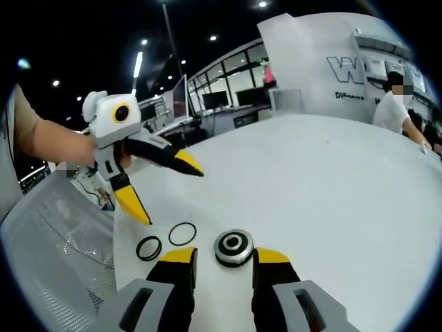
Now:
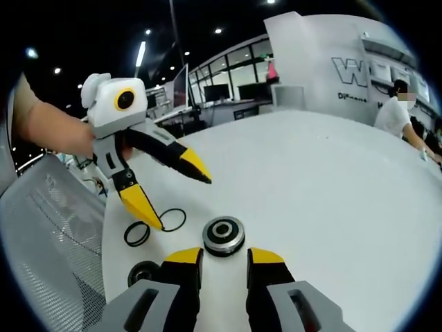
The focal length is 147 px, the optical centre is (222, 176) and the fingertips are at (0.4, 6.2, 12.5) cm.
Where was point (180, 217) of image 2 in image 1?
[190, 231]
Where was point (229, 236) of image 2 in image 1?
[239, 248]
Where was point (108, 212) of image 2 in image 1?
[117, 226]
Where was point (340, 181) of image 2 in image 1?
[341, 184]
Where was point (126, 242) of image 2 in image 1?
[138, 256]
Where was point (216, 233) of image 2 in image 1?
[227, 246]
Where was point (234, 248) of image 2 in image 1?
[244, 259]
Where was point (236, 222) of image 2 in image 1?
[245, 235]
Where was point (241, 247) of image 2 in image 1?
[250, 258]
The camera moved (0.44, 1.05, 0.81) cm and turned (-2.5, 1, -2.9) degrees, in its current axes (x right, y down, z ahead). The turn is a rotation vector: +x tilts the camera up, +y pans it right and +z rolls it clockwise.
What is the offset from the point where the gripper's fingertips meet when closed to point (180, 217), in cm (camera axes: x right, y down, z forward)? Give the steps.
In image 1: (190, 231)
Lens distortion: small
With the camera's turn undone = (190, 231) rotated by (2.5, -1, 2.9) degrees = (185, 222)
Disparity in x = 185 - 180 = 5 px, too small to triangulate
Estimated depth ~ 19.0 cm
Right of the camera ~ -5.8 cm
Down from the camera ~ 5.6 cm
From the fingertips = (right, down, depth) - fingertips = (-5.8, 5.6, 19.0) - (0.4, 6.2, 12.5) = (-6.2, -0.6, 6.5) cm
Would the fingertips close on that exact spot? no
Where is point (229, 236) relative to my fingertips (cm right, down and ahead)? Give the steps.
In image 1: (239, 248)
Lens distortion: small
With the camera's turn undone = (239, 248) rotated by (2.5, -1, 2.9) degrees = (233, 241)
Disparity in y = 241 - 236 = 5 px, too small to triangulate
Estimated depth ~ 13.1 cm
Right of the camera ~ 0.6 cm
Down from the camera ~ 5.7 cm
From the fingertips = (right, down, depth) - fingertips = (0.6, 5.7, 13.1) - (0.4, 6.2, 12.5) = (0.2, -0.5, 0.6) cm
Would the fingertips close on that exact spot? maybe
